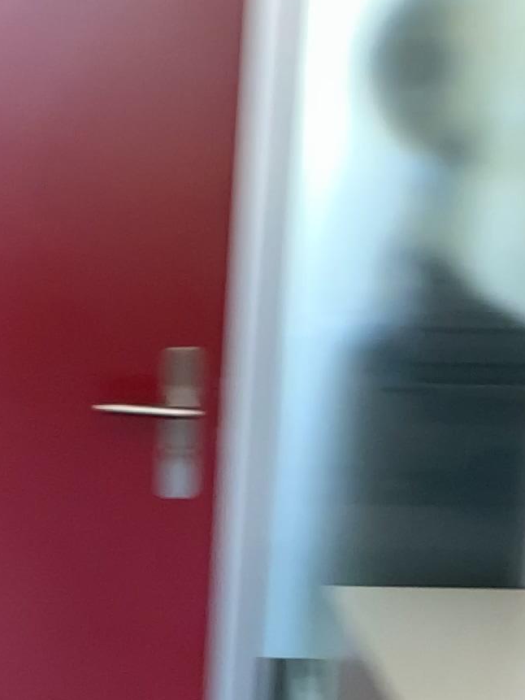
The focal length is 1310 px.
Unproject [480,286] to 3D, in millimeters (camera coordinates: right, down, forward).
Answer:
(328, -94, 2038)

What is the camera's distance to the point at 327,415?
6.43ft

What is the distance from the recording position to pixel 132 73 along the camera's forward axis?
1.81 meters

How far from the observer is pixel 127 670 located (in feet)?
6.51

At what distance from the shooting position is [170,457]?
1.93 meters

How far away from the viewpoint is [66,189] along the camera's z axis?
6.01ft

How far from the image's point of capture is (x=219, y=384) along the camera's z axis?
75.4 inches

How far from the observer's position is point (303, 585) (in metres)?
1.99

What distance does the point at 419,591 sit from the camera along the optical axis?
1908 mm

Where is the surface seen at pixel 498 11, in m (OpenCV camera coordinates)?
(0.34, -0.48, 1.97)

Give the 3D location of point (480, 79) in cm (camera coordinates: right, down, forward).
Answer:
(31, -39, 198)

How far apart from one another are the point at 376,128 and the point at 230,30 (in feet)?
0.91

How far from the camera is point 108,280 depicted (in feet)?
6.11
